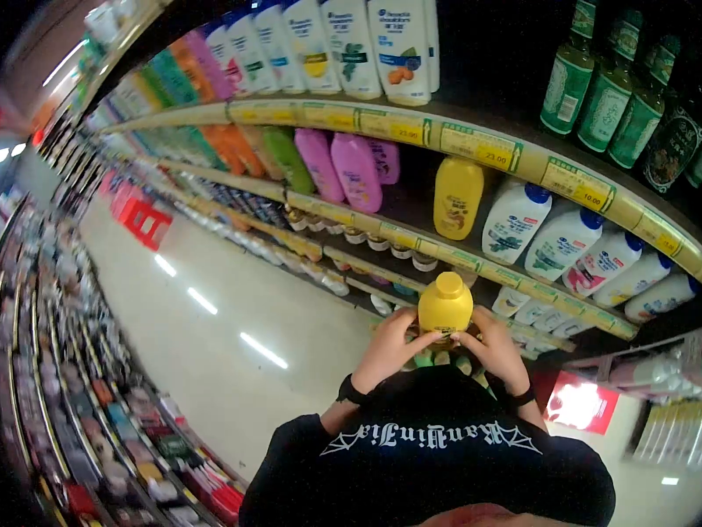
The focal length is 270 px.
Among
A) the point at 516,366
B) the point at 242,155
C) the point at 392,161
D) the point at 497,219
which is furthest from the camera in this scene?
the point at 242,155

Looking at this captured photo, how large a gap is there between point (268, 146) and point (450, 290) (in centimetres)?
47.1

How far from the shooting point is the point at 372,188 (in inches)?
18.97

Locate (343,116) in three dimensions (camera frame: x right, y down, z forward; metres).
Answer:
(-0.012, -0.184, 0.302)

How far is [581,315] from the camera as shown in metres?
0.391

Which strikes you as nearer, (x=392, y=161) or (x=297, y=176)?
(x=392, y=161)

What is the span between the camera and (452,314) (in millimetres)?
316

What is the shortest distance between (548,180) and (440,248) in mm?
283

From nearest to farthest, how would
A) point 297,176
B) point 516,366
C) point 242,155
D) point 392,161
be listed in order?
point 516,366
point 392,161
point 297,176
point 242,155

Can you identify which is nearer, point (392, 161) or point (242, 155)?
point (392, 161)

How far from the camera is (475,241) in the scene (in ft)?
1.470

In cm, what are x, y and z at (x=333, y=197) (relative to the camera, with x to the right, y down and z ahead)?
(-3.8, -14.1, 56.5)

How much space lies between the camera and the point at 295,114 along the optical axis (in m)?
0.340

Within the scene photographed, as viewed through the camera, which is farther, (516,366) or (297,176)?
(297,176)

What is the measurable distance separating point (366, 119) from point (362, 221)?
27.8cm

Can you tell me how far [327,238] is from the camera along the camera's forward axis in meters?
0.863

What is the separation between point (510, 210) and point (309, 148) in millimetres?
348

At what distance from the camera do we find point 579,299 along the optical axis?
367 millimetres

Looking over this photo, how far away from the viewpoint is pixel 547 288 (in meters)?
0.400

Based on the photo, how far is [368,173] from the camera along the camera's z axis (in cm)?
44.8

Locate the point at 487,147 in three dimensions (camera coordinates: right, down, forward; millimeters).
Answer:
(141, -123, 237)

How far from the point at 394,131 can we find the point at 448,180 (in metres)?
0.122

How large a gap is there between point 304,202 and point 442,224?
329mm
